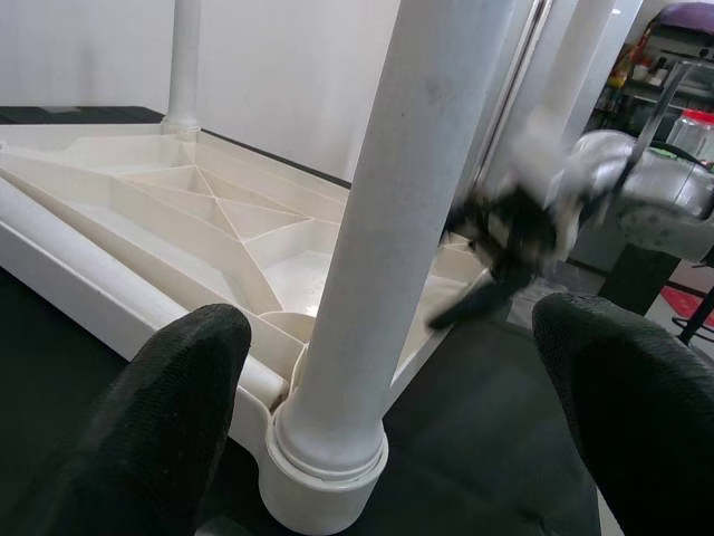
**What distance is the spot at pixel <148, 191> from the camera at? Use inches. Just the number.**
15.0

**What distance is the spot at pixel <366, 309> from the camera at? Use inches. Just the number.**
6.5

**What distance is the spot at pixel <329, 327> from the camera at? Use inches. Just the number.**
6.8

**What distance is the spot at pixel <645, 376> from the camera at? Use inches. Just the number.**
2.7

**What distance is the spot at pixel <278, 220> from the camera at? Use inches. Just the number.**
17.2

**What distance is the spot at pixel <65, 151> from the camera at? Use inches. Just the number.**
16.7

